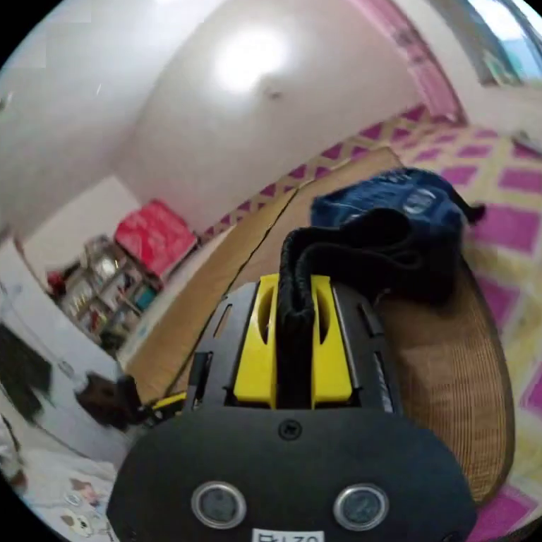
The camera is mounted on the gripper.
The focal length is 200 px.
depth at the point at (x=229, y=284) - 98cm
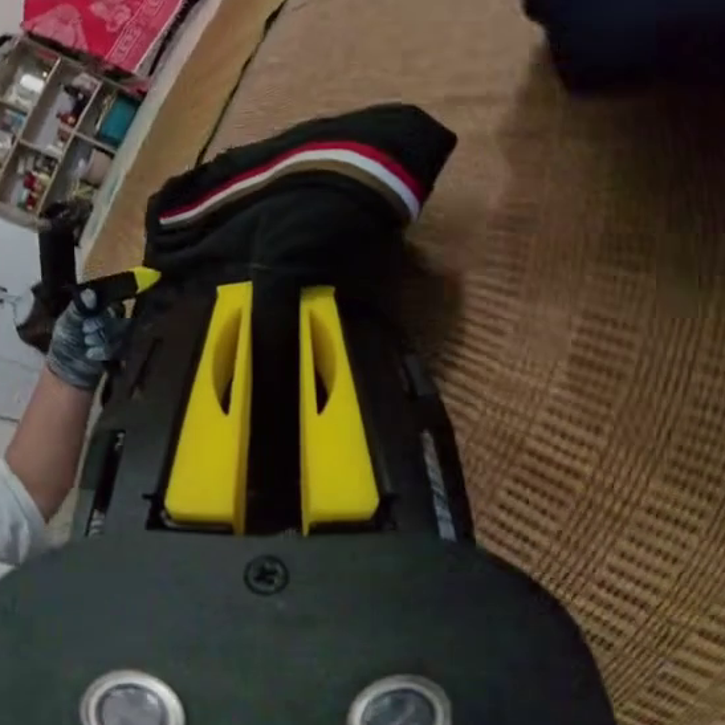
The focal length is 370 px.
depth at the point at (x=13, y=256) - 146cm
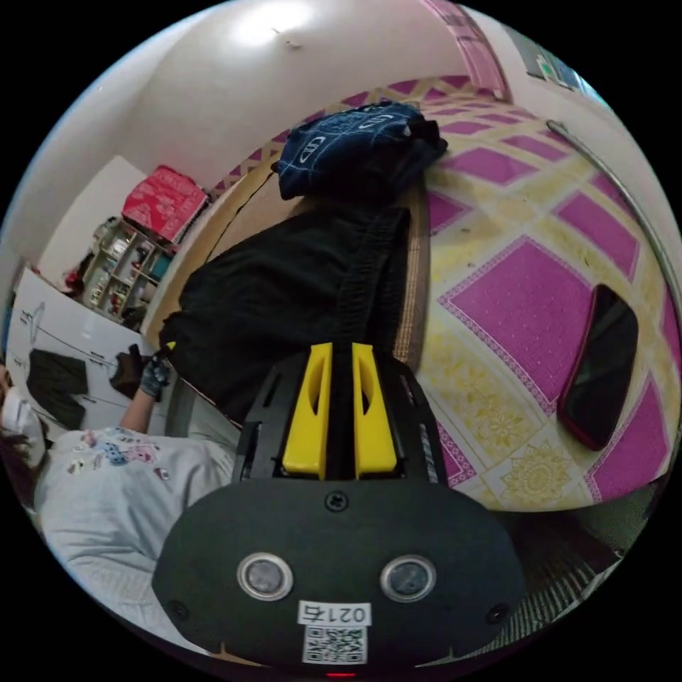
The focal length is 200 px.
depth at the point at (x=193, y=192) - 170cm
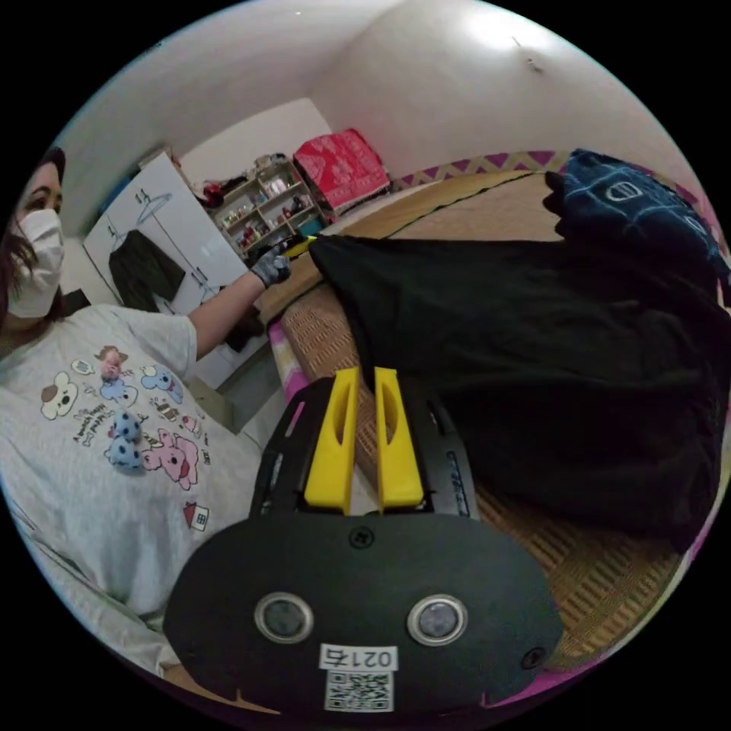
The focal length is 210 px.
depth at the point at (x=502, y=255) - 32cm
